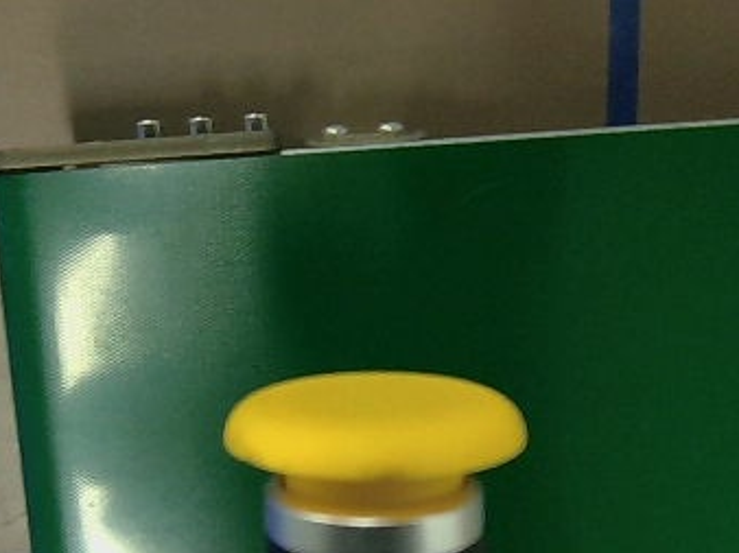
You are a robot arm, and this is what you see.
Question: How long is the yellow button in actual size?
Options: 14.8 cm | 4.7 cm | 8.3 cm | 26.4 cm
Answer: 4.7 cm

